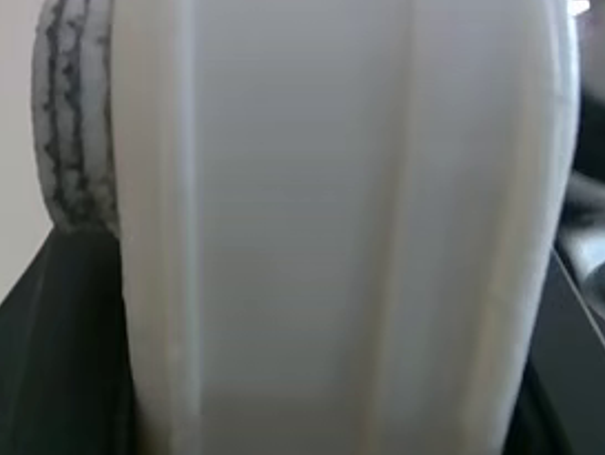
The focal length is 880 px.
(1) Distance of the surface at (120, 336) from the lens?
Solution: 6.4 centimetres
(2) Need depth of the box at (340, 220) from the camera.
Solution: 5.5 centimetres
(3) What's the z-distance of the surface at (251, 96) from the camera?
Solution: 5.3 centimetres
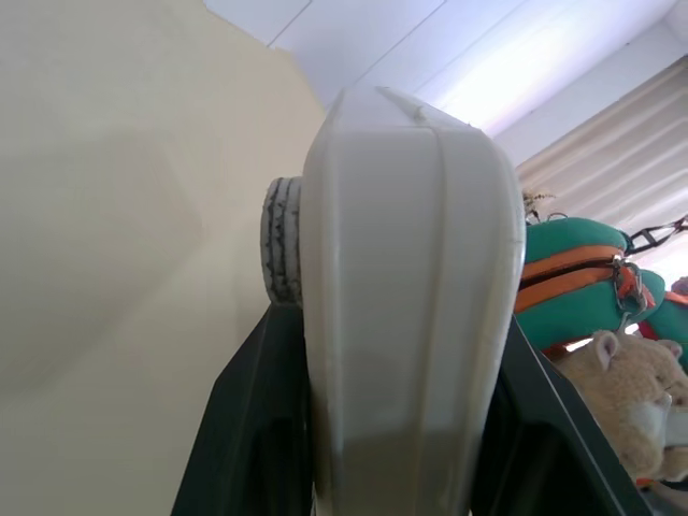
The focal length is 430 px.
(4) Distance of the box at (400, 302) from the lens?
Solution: 5.7 centimetres
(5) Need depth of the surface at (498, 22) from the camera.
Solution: 99.3 centimetres
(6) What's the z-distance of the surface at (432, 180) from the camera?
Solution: 5.9 centimetres
